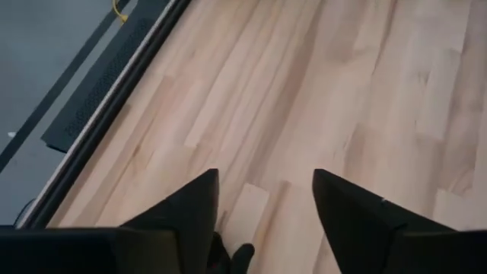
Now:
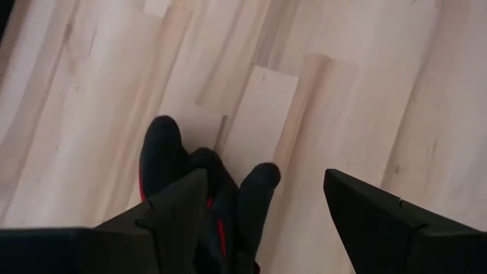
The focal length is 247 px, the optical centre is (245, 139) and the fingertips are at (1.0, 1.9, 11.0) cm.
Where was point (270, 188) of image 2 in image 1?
[249, 258]
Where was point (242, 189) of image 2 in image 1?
[232, 260]
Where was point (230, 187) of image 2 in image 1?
[226, 258]
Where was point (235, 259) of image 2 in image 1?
out of view
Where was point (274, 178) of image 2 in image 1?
[251, 252]
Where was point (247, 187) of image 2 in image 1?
[235, 259]
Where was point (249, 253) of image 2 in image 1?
out of view
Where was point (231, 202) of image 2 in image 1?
[226, 268]
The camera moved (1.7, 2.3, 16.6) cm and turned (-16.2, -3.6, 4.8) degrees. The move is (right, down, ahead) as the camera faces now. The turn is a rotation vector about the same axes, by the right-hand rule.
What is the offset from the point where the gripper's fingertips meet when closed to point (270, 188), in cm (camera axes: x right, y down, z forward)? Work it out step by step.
Match in image 1: (249, 258)
Lens distortion: small
Corrected for the turn = (249, 258) rotated by (16.2, 3.6, -4.8) degrees = (270, 179)
Disparity in y = 179 − 188 = -9 px, too small to triangulate
Depth ≈ 16.2 cm
Right of the camera = (x − centre x) × depth ÷ focal length = (270 − 245) × 16.2 ÷ 247 = 1.6 cm
Down from the camera = (y − centre y) × depth ÷ focal length = (188 − 139) × 16.2 ÷ 247 = 3.2 cm
Offset = (right, down, depth) − fingertips = (1.6, 3.2, 16.2) − (1.0, 1.9, 11.0) = (0.6, 1.3, 5.2) cm
Between the fingers? no
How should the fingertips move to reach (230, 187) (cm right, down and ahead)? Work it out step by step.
Match in image 1: (226, 258)
Lens distortion: small
Corrected for the turn = (226, 258) rotated by (16.2, 3.6, -4.8) degrees = (249, 181)
Disparity in x = 249 − 230 = 19 px
Pixels from centre = 249 − 245 = 4 px
Depth = (focal length × move right − pixels from centre × move ahead) ÷ disparity = (247 × 1.7 − 4 × 16.6) ÷ 19 = (419.9 − 66.4) ÷ 19 = 353.5 ÷ 19 = 18.6 cm
Right of the camera = (x − centre x) × depth ÷ focal length = (230 − 245) × 18.6 ÷ 247 = -1.1 cm
Down from the camera = (y − centre y) × depth ÷ focal length = (187 − 139) × 18.6 ÷ 247 = 3.6 cm
Offset = (right, down, depth) − fingertips = (-1.1, 3.6, 18.6) − (1.0, 1.9, 11.0) = (-2.1, 1.7, 7.6) cm
Between the fingers? no
